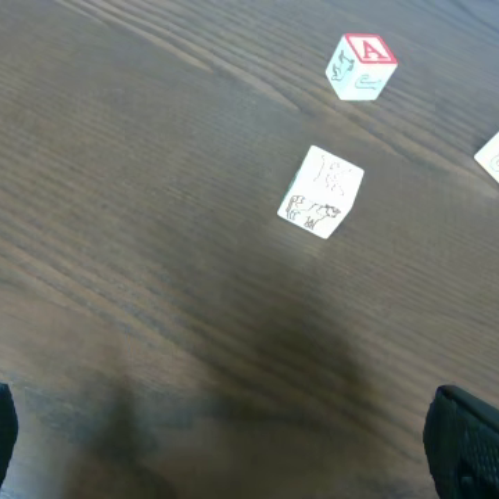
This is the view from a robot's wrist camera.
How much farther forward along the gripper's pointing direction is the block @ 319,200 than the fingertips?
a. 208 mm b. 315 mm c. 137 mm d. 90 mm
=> c.
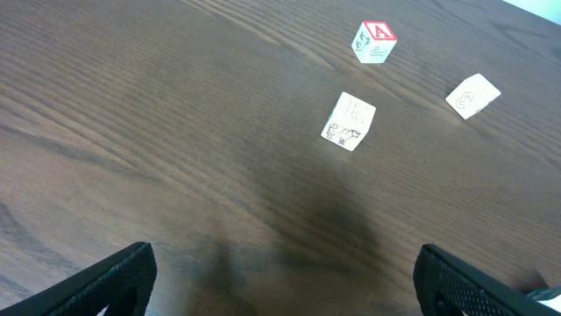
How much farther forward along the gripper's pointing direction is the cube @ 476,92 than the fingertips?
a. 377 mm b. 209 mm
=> b.
